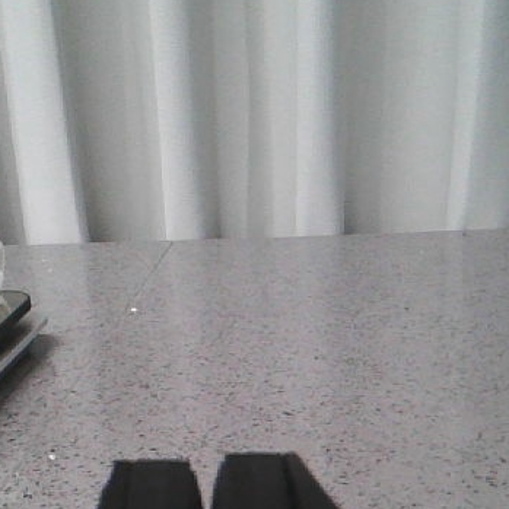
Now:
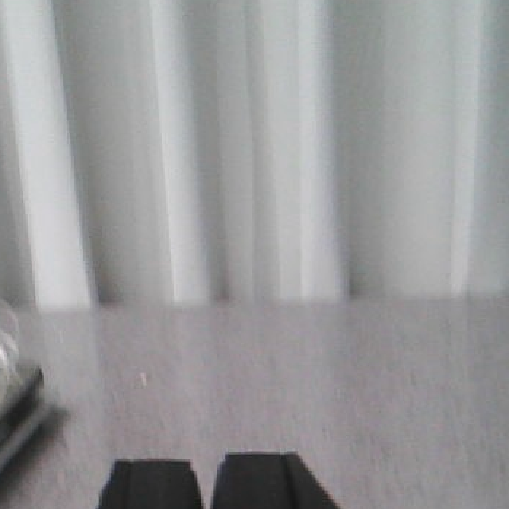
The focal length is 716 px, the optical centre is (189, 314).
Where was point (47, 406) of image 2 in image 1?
[35, 332]
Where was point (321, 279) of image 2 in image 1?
[316, 214]
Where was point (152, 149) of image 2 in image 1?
[143, 78]
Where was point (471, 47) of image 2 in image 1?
out of view
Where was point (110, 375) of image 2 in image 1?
[100, 306]
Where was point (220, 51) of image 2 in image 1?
out of view
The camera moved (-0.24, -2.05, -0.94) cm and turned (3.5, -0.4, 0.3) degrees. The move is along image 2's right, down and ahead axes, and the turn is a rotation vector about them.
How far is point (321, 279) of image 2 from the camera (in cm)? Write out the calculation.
Same point in image 1: (316, 214)
Lens distortion: small
With the camera's turn undone = (316, 214) rotated by (-3.5, 0.4, -0.3) degrees = (320, 258)
Parallax in y = 258 − 279 = -21 px
Pixels from centre = 258 − 314 = -56 px
Depth = (focal length × move down − pixels from centre × move ahead) ÷ parallax = (716 × (-2.05) − (-56) × (-0.94)) ÷ (-21) = (-1467.8 − 52.64) ÷ (-21) = -1520.44 ÷ (-21) = 72.4 cm
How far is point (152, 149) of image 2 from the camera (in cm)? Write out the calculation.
Same point in image 1: (143, 78)
Lens distortion: small
With the camera's turn undone = (143, 78) rotated by (-3.5, 0.4, -0.3) degrees = (148, 126)
Parallax in y = 126 − 149 = -23 px
Pixels from centre = 126 − 314 = -188 px
Depth = (focal length × move down − pixels from centre × move ahead) ÷ parallax = (716 × (-2.05) − (-188) × (-0.94)) ÷ (-23) = (-1467.8 − 176.72) ÷ (-23) = -1644.52 ÷ (-23) = 71.5 cm
